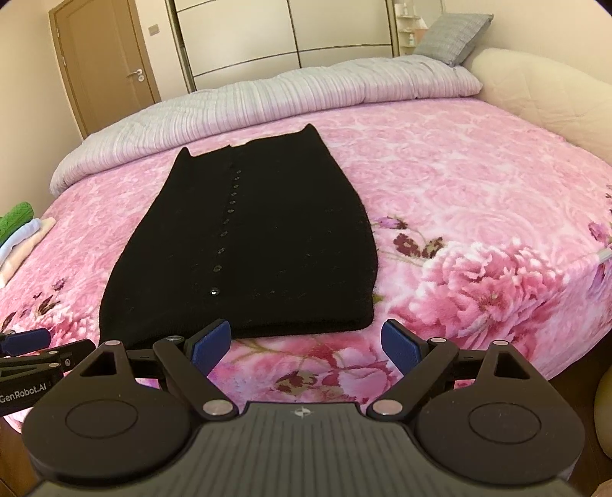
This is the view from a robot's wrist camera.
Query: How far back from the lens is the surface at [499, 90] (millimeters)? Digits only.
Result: 786
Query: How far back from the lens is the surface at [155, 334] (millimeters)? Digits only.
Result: 273
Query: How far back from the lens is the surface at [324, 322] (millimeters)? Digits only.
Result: 263
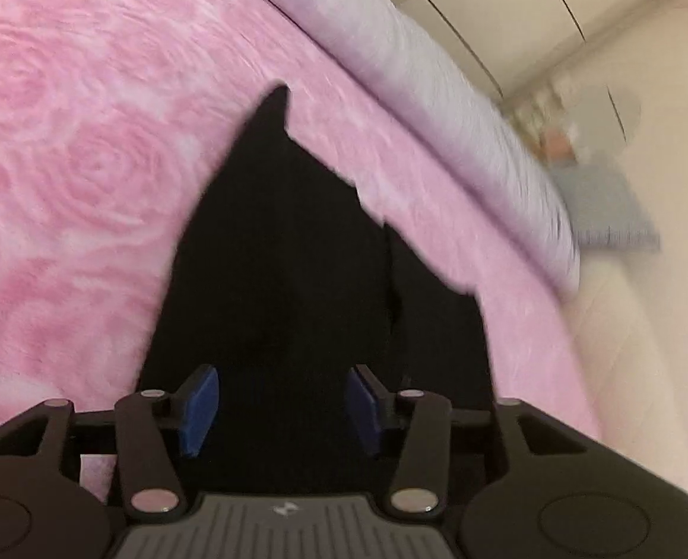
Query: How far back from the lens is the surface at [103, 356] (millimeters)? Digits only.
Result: 169
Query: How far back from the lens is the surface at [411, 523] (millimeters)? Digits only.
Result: 60
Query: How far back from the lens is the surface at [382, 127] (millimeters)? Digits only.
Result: 707
